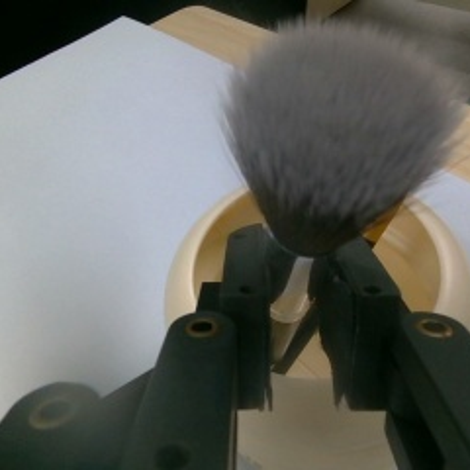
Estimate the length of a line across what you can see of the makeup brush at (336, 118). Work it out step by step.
Actual size ≈ 3.8 cm
Edges: (251, 191), (416, 50)
Size in pixels = √((416 - 251)² + (191 - 50)²) = 217 px
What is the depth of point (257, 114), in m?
0.071
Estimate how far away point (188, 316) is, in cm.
7.2
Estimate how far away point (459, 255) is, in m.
0.132
